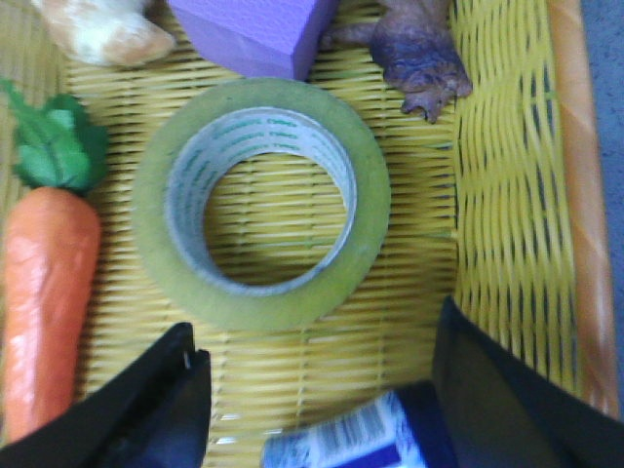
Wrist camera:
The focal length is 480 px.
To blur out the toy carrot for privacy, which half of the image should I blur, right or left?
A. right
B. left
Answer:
B. left
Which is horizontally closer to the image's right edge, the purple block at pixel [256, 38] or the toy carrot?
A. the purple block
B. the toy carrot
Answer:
A. the purple block
